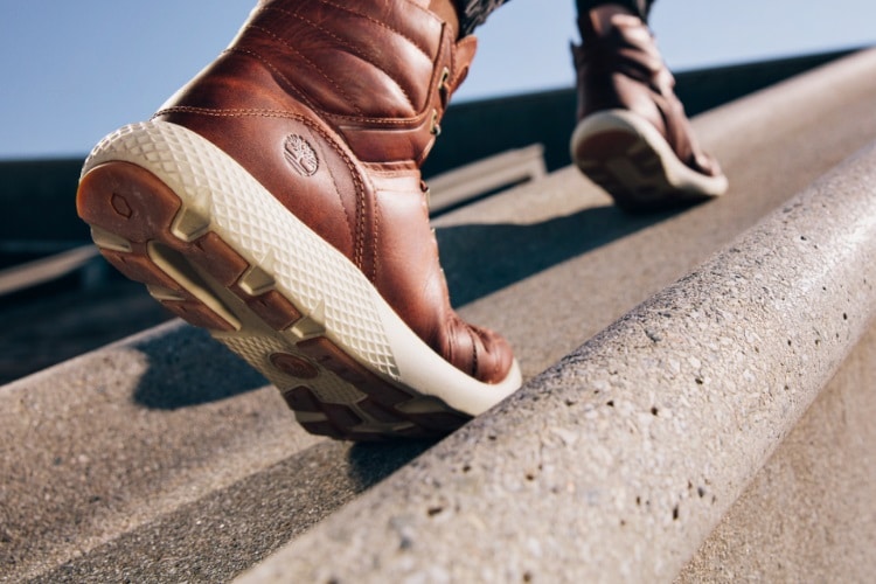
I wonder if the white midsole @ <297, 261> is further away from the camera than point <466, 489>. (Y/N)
Y
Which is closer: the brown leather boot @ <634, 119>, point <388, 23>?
point <388, 23>
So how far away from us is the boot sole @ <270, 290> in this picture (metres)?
0.555
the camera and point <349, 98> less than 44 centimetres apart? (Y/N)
N
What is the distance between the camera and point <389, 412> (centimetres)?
61.7
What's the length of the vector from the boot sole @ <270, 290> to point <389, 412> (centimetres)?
11.5
